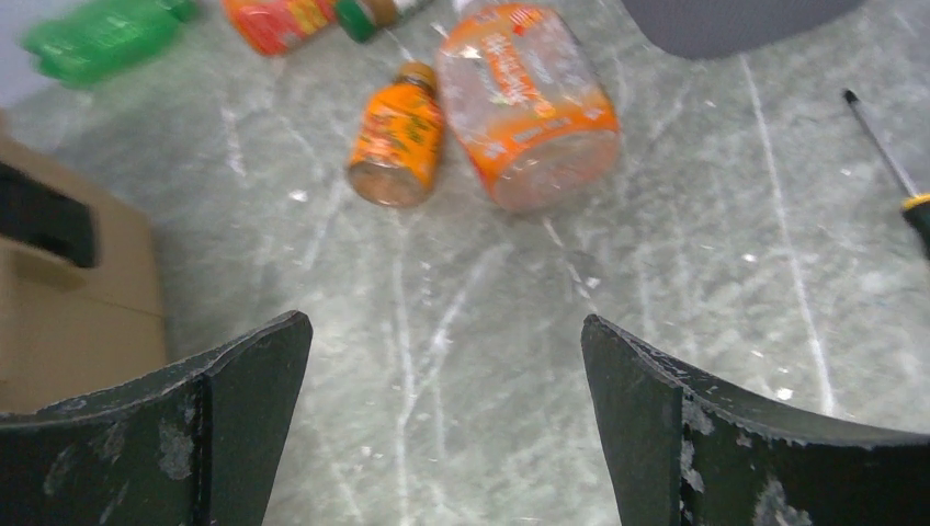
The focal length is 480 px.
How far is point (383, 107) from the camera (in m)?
0.36
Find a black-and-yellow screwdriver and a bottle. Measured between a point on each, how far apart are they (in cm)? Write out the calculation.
Black-and-yellow screwdriver: pixel (915, 208), depth: about 31.6 cm
Bottle: pixel (534, 125), depth: about 31.5 cm
Offset across the image: about 26.3 cm
Depth offset = 31.6 - 31.5 = 0.1 cm
Straight-line distance = sqrt(offset across the image^2 + depth offset^2) = sqrt(26.3^2 + 0.1^2) = 26.3 cm
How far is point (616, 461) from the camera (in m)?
0.12
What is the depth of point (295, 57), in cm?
46.6
